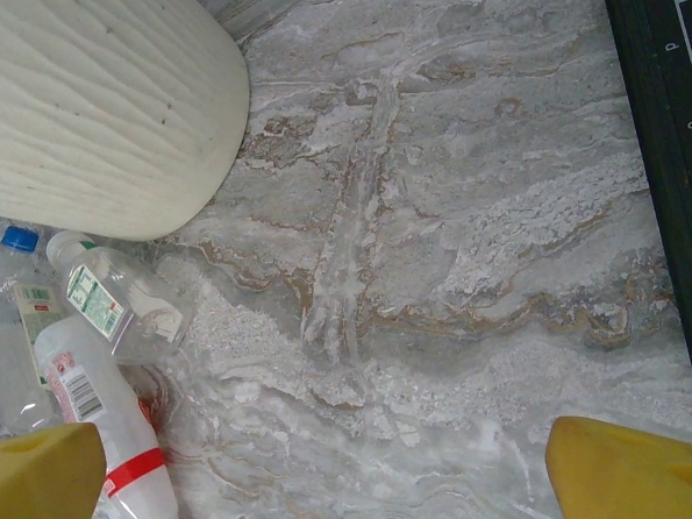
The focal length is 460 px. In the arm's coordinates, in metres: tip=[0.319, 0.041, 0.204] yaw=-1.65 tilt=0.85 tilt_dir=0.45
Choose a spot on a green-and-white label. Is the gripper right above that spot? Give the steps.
Green-and-white label: at (111, 299)
Where the gripper would land: (493, 407)
Gap right in the image: about -0.255 m
Gap up in the image: about 0.081 m
Image right, in the arm's axes = (cos(yaw), sin(yaw)) = (cos(-1.65), sin(-1.65)) = (-0.079, -0.997)
Image up, in the arm's axes = (-sin(yaw), cos(yaw)) = (0.997, -0.079)
Move = gap right * image right + gap up * image up = -0.255 * (-0.079, -0.997) + 0.081 * (0.997, -0.079) = (0.101, 0.248) m
Goal = tip + move = (0.319, 0.041) + (0.101, 0.248) = (0.420, 0.289) m
Length of the move = sqrt(0.101^2 + 0.248^2) = 0.268 m
Lined up (within 0.02 m)? 0.268 >= 0.02, so no
